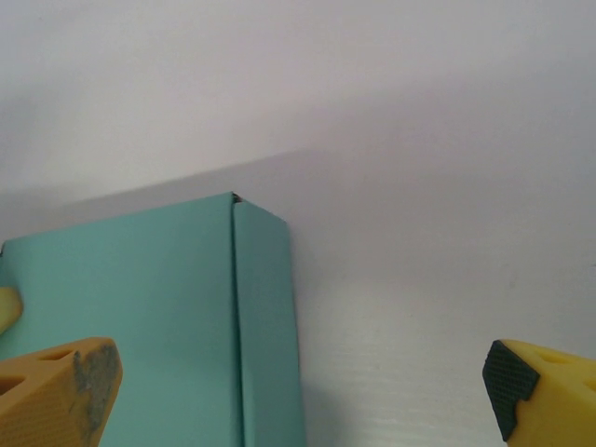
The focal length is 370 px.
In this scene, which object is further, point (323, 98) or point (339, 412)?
point (323, 98)

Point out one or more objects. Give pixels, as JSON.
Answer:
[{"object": "box panel", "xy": [140, 307]}]

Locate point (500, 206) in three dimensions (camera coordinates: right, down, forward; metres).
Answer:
(0.081, -0.007, 0.146)

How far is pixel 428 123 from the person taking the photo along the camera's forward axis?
163 millimetres

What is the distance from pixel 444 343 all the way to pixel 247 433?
8.2 cm

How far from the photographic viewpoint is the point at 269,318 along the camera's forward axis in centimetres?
14.0

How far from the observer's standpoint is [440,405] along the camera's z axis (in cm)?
14.1

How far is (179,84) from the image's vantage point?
0.22m

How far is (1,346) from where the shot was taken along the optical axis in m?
0.16

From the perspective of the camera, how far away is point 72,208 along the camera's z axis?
236 millimetres

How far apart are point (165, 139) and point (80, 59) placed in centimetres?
11.5

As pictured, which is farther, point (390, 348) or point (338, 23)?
point (338, 23)

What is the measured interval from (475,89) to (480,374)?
11.9 cm

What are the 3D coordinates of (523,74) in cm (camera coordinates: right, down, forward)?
(9.5, -6.3, 15.3)

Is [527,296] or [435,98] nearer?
[527,296]

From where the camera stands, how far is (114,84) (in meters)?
0.24

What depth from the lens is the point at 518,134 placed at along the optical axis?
0.15 m

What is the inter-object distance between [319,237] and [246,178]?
0.05m
